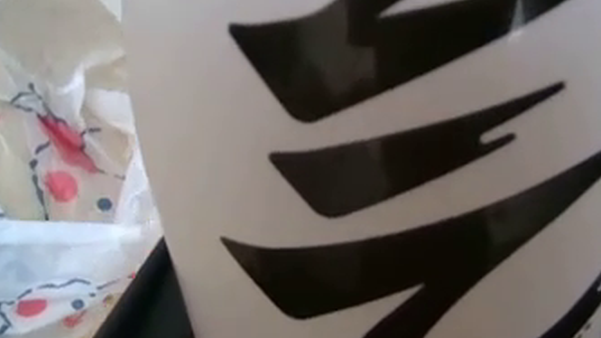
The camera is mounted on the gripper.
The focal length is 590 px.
(1) Which object, pixel (58, 187) or the bottle near (437, 190), has more distance to the camera? Reply in plain English.
Solution: Pixel (58, 187) is farther.
(2) Which object, pixel (51, 152) or pixel (378, 333), has more distance to the camera? Reply in plain English.
Solution: Pixel (51, 152) is farther.
(3) Which object, pixel (508, 286) or pixel (85, 286), has more distance to the camera? Reply in plain English.
Solution: Pixel (85, 286) is farther.
(4) How far would I have to move to get from the bottle near (437, 190) to pixel (168, 145) in a straight line? Reply in plain English.
Solution: roughly 30 millimetres
